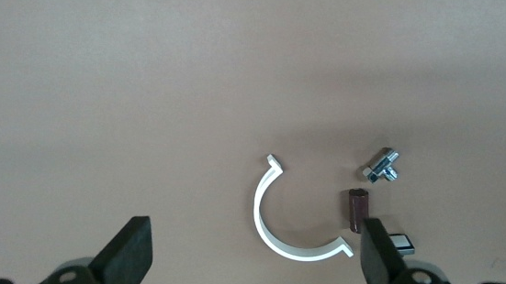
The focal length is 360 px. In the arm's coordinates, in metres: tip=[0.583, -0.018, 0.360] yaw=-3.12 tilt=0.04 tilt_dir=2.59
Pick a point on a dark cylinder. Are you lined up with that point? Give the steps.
Dark cylinder: pixel (358, 195)
Going straight down, the gripper lands at: (262, 118)
Error right in the image ≈ 0.139 m
Error up in the image ≈ -0.116 m
Image right, in the arm's axes = (cos(yaw), sin(yaw)) = (cos(-3.12), sin(-3.12)) = (-1.000, -0.022)
Image up, in the arm's axes = (-sin(yaw), cos(yaw)) = (0.022, -1.000)
Move = error right × image right + error up × image up = 0.139 × (-1.000, -0.022) + (-0.116) × (0.022, -1.000) = (-0.142, 0.113) m
Target = tip + move = (0.583, -0.018) + (-0.142, 0.113) = (0.441, 0.095) m
Length of the move = √((-0.142)² + 0.113²) = 0.181 m
Lined up (within 0.02 m)? 0.181 ≥ 0.02, so no
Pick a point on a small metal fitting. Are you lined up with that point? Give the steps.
Small metal fitting: pixel (380, 168)
Going straight down, the gripper lands at: (262, 118)
Error right in the image ≈ 0.171 m
Error up in the image ≈ -0.076 m
Image right, in the arm's axes = (cos(yaw), sin(yaw)) = (cos(-3.12), sin(-3.12)) = (-1.000, -0.022)
Image up, in the arm's axes = (-sin(yaw), cos(yaw)) = (0.022, -1.000)
Move = error right × image right + error up × image up = 0.171 × (-1.000, -0.022) + (-0.076) × (0.022, -1.000) = (-0.173, 0.072) m
Target = tip + move = (0.583, -0.018) + (-0.173, 0.072) = (0.410, 0.054) m
Length of the move = √((-0.173)² + 0.072²) = 0.187 m
Lined up (within 0.02 m)? 0.187 ≥ 0.02, so no
